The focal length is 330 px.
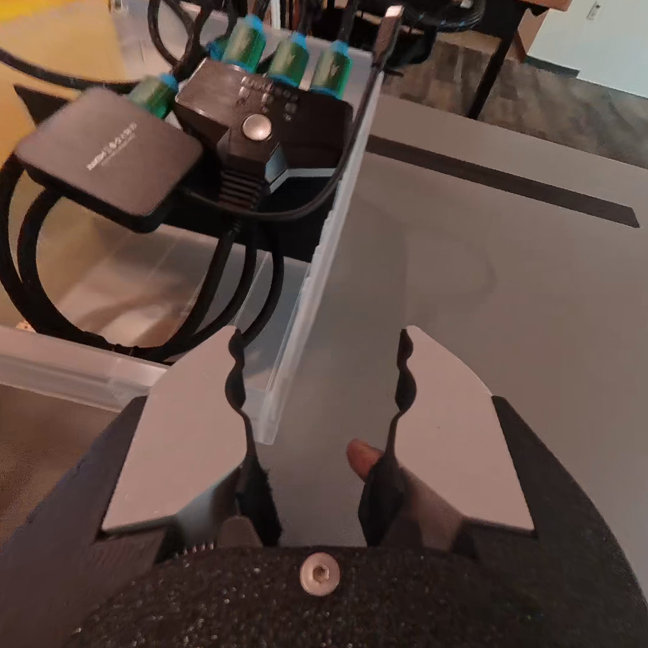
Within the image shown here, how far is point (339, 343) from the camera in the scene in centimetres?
22.3

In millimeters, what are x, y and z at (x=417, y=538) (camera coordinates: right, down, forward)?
(17, 39, 56)

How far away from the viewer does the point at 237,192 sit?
0.17 metres

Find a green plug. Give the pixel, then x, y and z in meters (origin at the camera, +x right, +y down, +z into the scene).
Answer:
[289,59], at (-0.019, -0.143, 0.189)

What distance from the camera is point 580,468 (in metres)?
0.19

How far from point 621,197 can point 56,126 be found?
57.2cm

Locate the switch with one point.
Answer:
(270, 111)

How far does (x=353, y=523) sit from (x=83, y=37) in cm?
35.8

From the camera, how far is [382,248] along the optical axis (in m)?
0.29

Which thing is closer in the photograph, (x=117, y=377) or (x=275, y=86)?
(x=117, y=377)

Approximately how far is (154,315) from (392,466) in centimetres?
19.6

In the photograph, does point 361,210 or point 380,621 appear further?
point 361,210

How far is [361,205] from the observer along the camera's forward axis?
33.0 cm

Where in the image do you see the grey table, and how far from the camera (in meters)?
[505,296], 0.278 meters

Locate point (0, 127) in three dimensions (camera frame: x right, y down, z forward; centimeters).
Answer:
(-23.8, -14.4, 25.4)

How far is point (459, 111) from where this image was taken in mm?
2540

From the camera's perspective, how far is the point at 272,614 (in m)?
0.04

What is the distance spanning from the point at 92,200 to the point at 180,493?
0.457 feet

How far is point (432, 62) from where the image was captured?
125.19 inches

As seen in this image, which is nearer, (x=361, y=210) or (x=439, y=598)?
(x=439, y=598)
